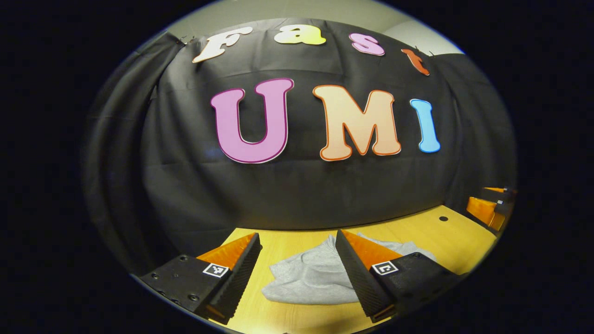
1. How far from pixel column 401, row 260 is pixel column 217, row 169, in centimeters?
approximately 55.7 cm
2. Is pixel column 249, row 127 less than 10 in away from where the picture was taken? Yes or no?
no
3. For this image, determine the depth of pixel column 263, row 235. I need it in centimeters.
approximately 54.2 cm
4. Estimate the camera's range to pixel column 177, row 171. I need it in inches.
approximately 18.5 in
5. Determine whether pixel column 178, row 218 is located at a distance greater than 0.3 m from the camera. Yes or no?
yes
